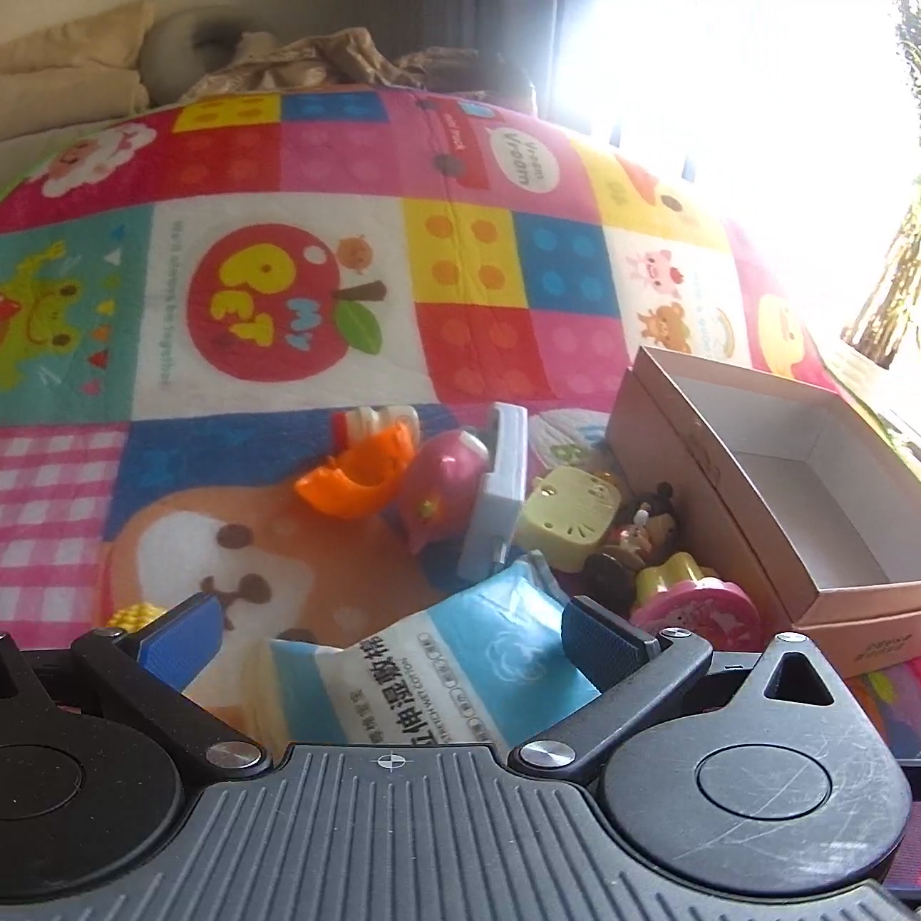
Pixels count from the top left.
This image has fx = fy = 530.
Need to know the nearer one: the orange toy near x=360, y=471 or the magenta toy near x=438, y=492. The magenta toy
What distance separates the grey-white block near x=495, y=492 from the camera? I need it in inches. Roughly 7.9 inches
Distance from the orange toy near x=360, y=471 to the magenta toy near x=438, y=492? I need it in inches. Roughly 1.9 inches
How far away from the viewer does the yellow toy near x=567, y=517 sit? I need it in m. Roughly 0.225 meters
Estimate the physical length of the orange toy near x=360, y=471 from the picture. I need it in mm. Roughly 59 millimeters
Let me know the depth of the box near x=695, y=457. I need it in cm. Roughly 22.5 centimeters
